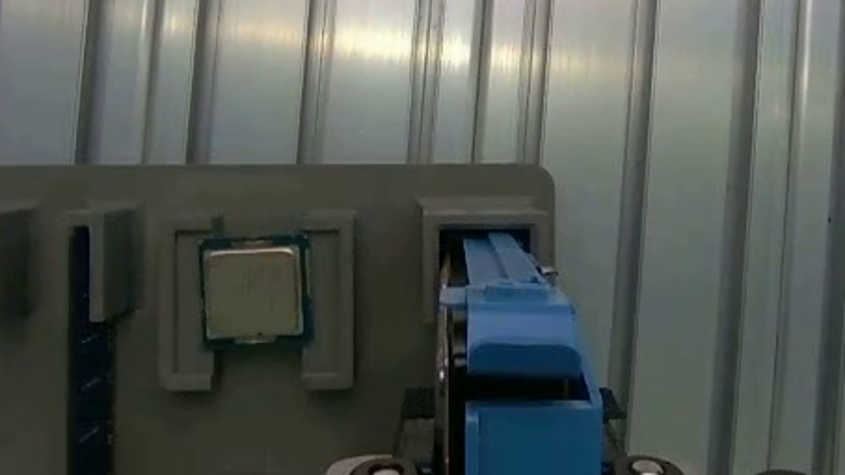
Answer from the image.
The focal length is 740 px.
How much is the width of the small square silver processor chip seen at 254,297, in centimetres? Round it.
3

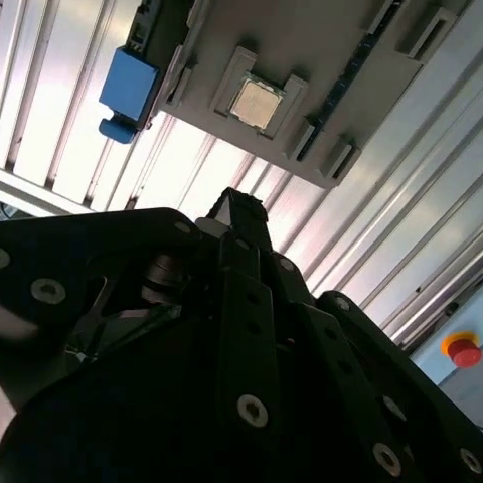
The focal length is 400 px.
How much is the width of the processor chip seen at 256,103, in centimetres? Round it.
3

